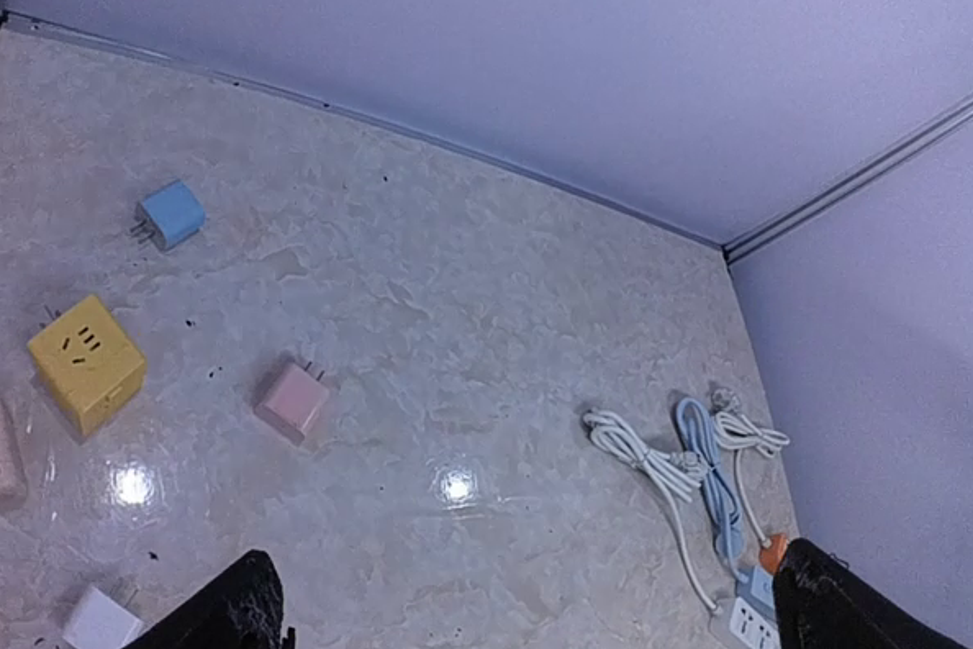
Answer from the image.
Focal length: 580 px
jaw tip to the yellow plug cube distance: 0.319 m
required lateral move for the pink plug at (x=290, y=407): left
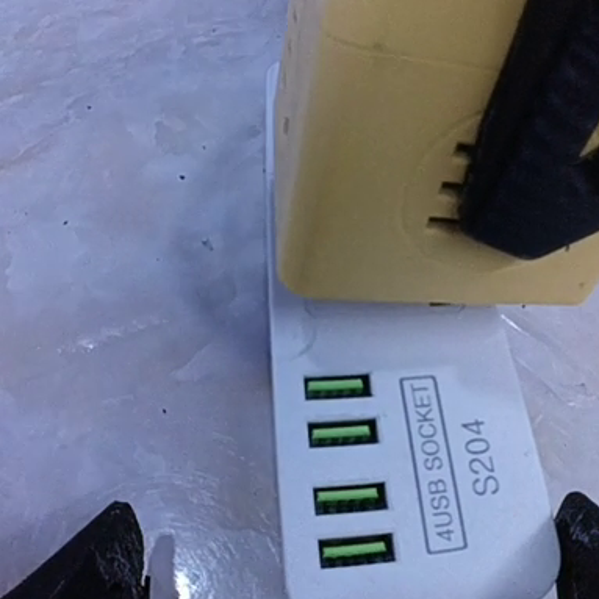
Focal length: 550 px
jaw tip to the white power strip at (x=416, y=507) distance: 0.016 m
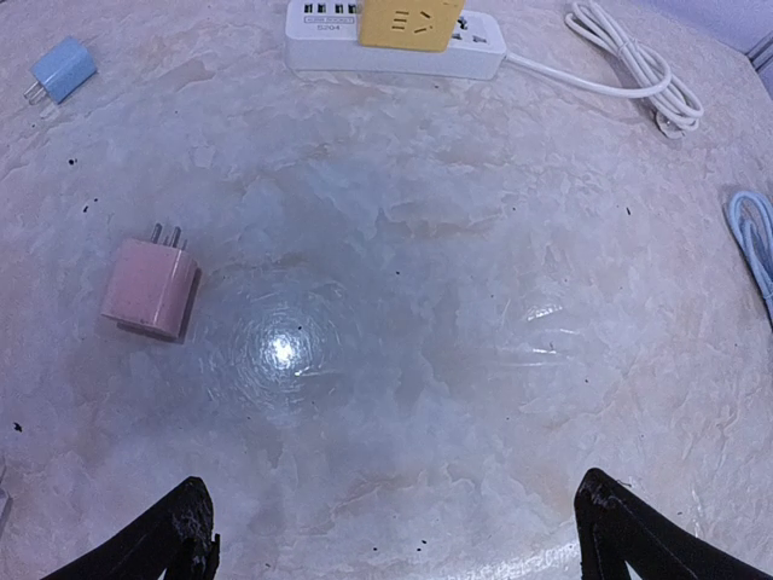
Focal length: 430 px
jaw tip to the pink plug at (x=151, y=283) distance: 0.160 m
